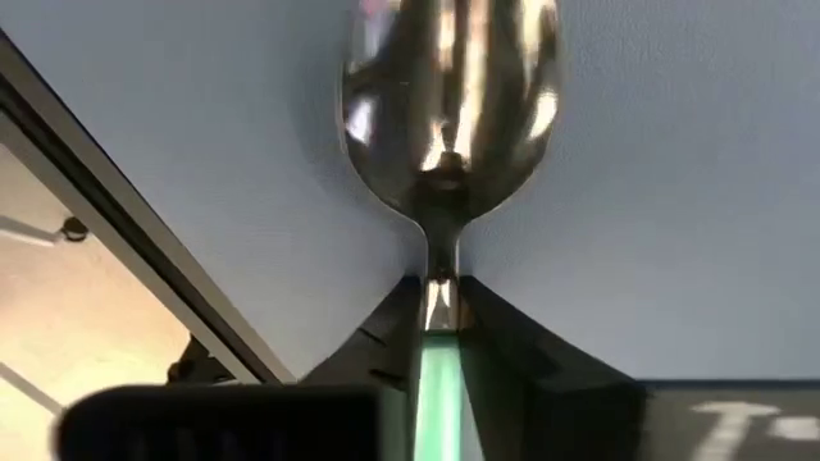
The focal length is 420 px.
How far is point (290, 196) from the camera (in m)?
0.087
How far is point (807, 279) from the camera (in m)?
0.093
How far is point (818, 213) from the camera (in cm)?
8.3
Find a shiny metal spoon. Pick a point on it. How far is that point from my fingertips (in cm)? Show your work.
Where the fingertips would meet: pixel (448, 302), depth ≈ 10.9 cm
Shiny metal spoon: pixel (451, 76), depth ≈ 7.1 cm
Forward = object depth − fingertip depth = 7.1 − 10.9 = -3.8 cm
Right of the fingertips ≈ -0.3 cm
Down from the fingertips ≈ -4.5 cm
Straight-line distance = √(forward² + right² + down²) = √((-3.8)² + (-0.3)² + (-4.5)²) = 5.9 cm
